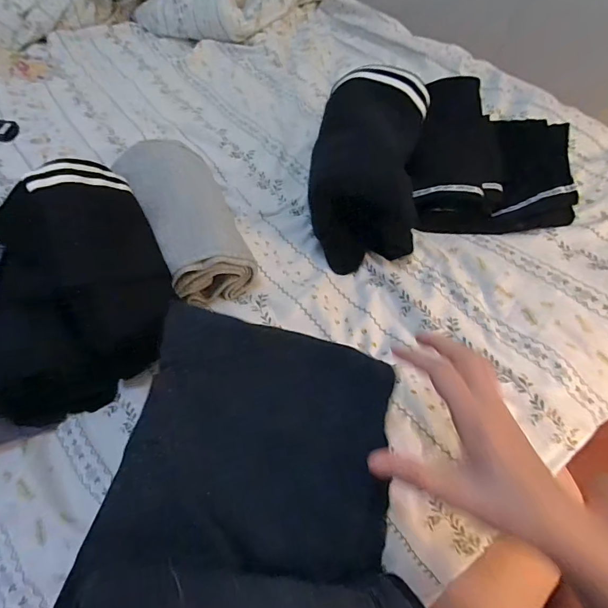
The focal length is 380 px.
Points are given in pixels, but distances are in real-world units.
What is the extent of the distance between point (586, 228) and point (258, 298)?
0.46 m

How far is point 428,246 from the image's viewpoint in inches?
20.73

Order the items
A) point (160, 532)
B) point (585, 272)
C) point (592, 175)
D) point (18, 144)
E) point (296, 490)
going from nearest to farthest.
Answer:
point (160, 532) < point (296, 490) < point (585, 272) < point (592, 175) < point (18, 144)

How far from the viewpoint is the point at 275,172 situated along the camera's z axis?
618mm

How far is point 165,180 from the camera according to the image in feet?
1.63

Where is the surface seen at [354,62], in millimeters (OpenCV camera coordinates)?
(100, -488, 771)

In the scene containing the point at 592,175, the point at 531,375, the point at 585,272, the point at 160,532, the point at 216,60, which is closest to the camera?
the point at 160,532

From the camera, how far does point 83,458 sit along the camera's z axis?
378 millimetres

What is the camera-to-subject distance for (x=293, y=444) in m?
0.33

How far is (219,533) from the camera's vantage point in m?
0.28

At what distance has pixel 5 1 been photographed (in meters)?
0.81

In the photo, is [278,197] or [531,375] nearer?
[531,375]

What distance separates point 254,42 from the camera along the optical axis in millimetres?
804

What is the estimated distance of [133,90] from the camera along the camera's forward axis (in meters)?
0.74

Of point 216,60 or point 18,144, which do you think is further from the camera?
point 216,60

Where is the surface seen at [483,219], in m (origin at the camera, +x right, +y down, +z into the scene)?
(0.251, -0.118, 0.542)

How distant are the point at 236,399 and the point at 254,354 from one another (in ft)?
0.14

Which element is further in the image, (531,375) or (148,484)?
(531,375)

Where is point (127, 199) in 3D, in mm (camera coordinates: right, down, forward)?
(-222, -131, 464)

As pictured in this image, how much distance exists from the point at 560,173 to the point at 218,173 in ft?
1.66

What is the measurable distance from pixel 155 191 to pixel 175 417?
0.32 meters

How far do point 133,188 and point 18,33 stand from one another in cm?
70.5

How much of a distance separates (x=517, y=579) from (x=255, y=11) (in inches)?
40.93
